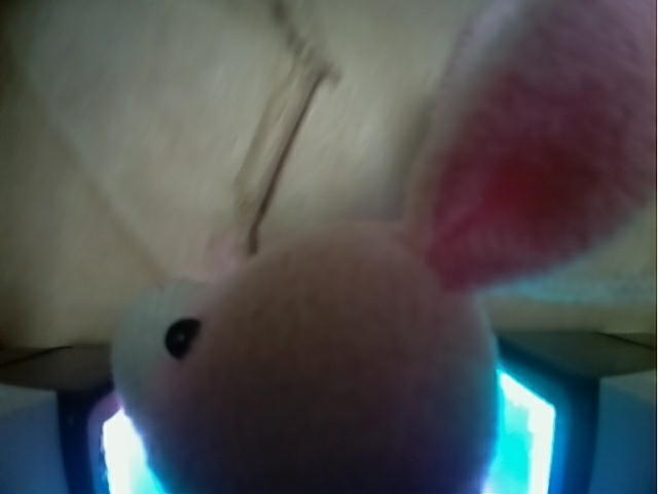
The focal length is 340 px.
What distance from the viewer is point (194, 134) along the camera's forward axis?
0.068 m

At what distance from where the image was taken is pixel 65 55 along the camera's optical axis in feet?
0.204

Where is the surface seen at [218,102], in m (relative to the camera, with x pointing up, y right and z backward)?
(0.030, -0.019, -0.066)

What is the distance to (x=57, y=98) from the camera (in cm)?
6.4

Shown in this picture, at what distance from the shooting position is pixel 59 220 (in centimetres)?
6.8

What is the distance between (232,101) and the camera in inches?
2.62

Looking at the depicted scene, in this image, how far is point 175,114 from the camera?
67mm

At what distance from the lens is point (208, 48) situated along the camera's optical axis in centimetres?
6.4

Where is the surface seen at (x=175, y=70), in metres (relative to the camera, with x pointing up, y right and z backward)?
(0.035, -0.027, -0.064)

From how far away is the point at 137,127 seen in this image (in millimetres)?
67

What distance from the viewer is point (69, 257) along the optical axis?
0.228ft

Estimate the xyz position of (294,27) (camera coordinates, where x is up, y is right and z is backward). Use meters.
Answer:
(0.043, -0.003, -0.063)
